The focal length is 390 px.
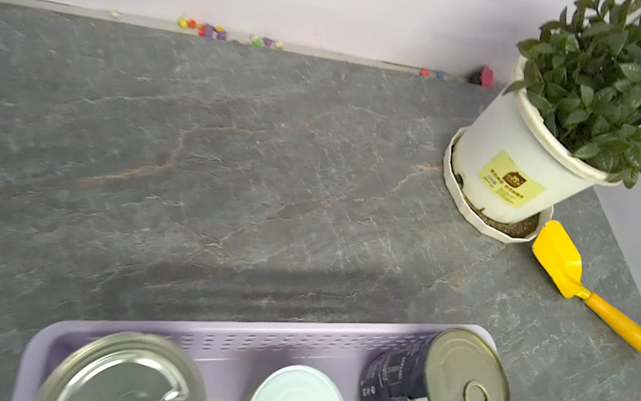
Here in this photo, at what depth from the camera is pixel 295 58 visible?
515 mm

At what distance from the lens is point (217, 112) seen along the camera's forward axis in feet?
1.44

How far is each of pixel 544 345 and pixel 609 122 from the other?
24.4cm

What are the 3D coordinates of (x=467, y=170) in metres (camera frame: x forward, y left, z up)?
(0.486, -0.184, 0.035)

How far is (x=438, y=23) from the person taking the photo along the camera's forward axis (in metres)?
0.56

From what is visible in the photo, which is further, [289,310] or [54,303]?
[289,310]

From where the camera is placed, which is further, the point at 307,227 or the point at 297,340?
the point at 307,227

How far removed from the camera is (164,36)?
45.9 cm

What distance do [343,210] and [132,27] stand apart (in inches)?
12.16

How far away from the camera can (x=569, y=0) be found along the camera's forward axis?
559mm

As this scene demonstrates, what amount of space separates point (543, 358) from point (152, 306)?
16.81 inches

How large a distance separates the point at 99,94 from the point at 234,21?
193 mm

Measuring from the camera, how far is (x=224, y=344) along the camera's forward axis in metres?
0.30

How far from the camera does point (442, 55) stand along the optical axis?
23.75 inches

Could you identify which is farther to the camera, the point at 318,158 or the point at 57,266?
the point at 318,158

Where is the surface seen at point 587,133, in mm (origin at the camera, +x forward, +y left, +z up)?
(383, -262, 61)

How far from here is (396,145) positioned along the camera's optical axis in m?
0.51

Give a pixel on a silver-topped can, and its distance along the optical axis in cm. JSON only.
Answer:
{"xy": [99, 389], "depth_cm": 20.4}
